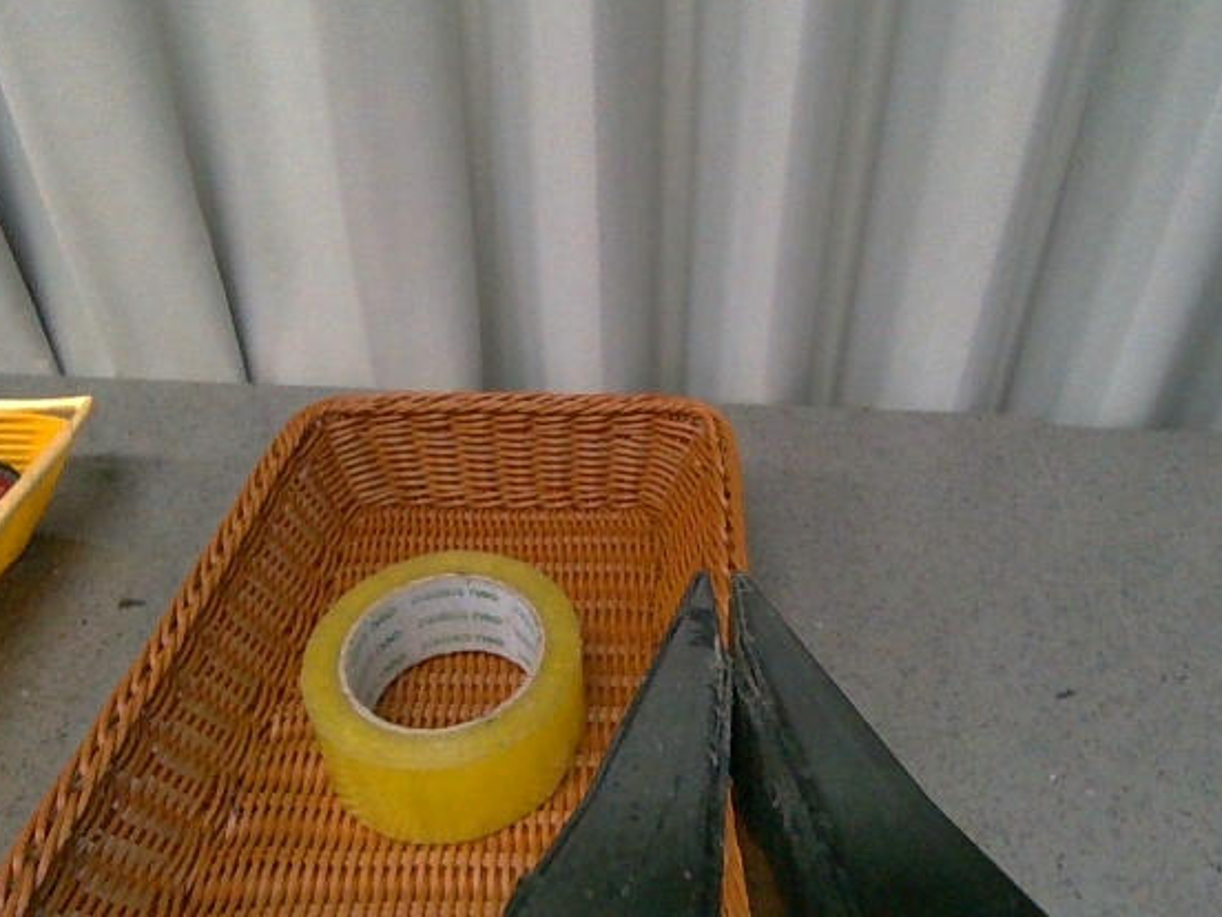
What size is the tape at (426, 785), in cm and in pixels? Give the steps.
True size ~ 11.8 cm
Opposite edges: (406, 560), (498, 828)
Size in the image = sqrt((498 - 406)**2 + (828 - 560)**2) = 283 px
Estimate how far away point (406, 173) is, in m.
0.545
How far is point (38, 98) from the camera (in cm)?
51.5
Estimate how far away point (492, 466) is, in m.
0.502
